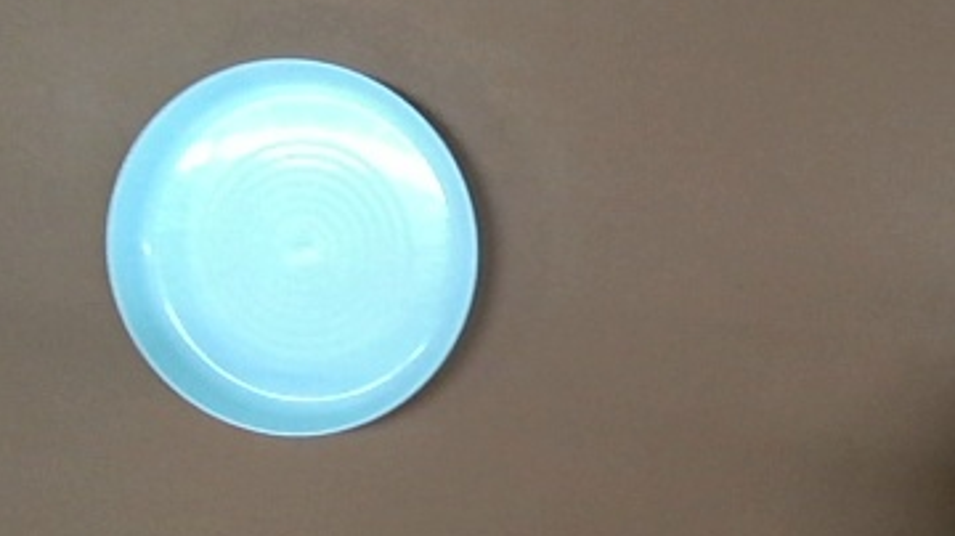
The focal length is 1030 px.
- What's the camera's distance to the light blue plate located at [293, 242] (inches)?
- about 20.2 in
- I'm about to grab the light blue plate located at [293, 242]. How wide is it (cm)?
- about 18.3 cm
